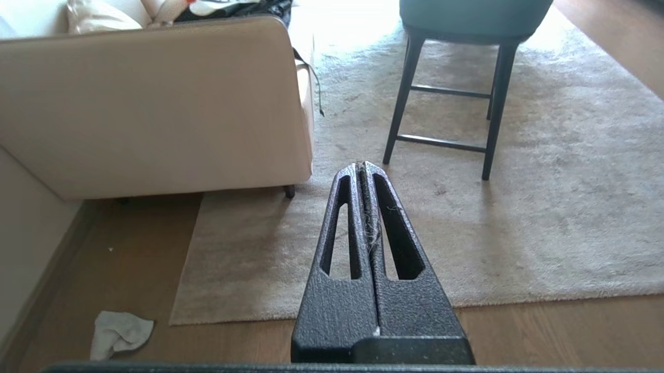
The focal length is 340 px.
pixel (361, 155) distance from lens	133.2 cm
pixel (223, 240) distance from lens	113.6 cm
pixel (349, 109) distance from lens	154.2 cm
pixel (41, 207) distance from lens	104.0 cm
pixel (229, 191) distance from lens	127.1 cm
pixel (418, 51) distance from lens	100.7 cm
